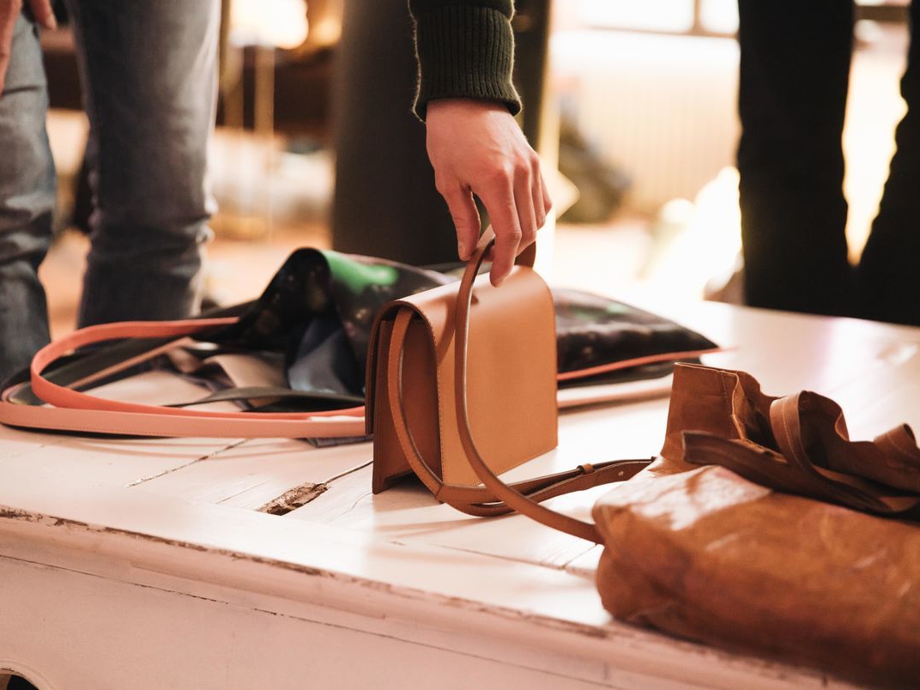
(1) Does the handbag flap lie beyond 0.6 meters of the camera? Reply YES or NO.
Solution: YES
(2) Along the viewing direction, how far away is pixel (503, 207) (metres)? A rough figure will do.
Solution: Roughly 1.3 meters.
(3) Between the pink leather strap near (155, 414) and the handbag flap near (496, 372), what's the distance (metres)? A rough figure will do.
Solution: Roughly 0.3 meters in a straight line.
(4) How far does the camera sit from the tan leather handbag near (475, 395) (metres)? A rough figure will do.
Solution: Approximately 1.3 meters.
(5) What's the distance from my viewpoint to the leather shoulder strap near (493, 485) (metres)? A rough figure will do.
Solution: It's about 1.2 meters away.
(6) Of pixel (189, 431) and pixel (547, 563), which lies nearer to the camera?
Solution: pixel (547, 563)
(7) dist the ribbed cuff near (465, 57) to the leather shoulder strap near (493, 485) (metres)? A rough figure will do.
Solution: I get 0.4 meters.
